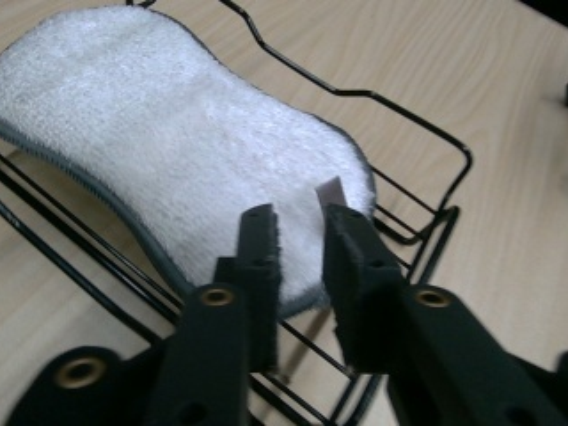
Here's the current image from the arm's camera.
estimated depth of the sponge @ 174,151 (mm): 144
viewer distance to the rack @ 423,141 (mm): 258
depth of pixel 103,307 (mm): 157
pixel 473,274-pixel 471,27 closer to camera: pixel 473,274
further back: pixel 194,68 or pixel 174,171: pixel 194,68
